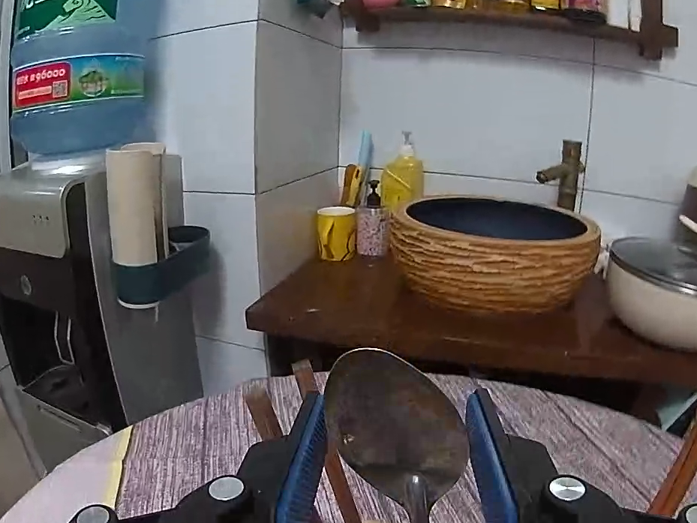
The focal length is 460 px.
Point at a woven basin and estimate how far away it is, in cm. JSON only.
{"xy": [494, 253], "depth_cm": 65.4}
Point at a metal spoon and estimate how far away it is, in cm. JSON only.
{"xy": [397, 434], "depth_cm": 11.8}
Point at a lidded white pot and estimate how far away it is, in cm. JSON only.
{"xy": [674, 293], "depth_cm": 58.8}
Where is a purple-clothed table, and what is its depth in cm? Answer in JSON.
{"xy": [585, 457], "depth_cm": 43.2}
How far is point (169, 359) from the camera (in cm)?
78.5
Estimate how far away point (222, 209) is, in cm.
76.5
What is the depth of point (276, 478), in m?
0.083
